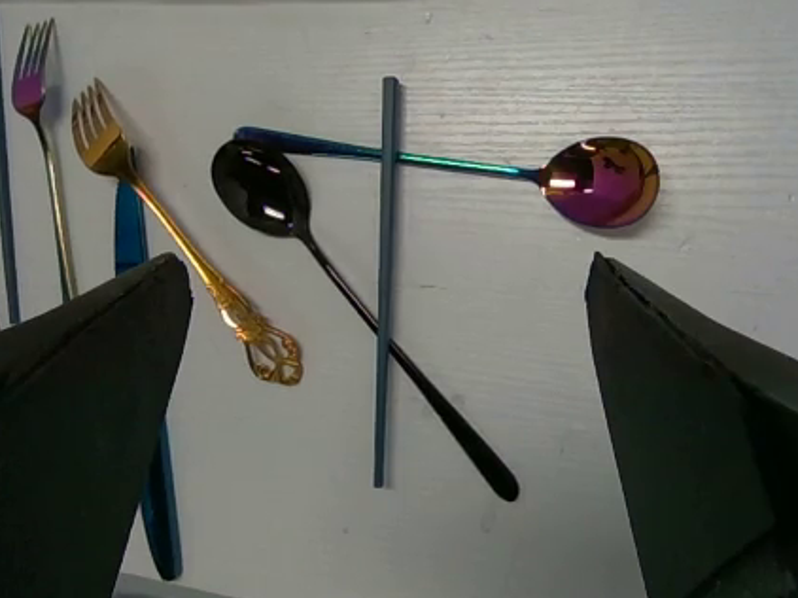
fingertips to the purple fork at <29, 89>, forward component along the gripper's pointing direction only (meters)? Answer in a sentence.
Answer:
The fingertips would draw level with the purple fork at <29, 89> after a forward move of 0.213m.
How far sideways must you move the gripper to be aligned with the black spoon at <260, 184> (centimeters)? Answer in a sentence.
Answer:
With respect to the gripper tips, the lateral displacement of the black spoon at <260, 184> is 7.1cm to the left.
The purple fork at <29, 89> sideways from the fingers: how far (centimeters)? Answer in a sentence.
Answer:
The left-right offset of the purple fork at <29, 89> with respect to the end effector is 20.8cm to the left.
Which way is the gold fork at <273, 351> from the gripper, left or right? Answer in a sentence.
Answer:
From the hand's current position, the gold fork at <273, 351> is to the left.
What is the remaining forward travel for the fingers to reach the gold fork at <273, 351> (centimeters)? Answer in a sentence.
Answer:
Moving straight along its axis, the tool tip reaches the level of the gold fork at <273, 351> after 8.5cm.
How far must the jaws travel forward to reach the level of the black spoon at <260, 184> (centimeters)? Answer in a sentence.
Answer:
For the fingertips to be even with the black spoon at <260, 184>, the arm must advance 14.5cm.
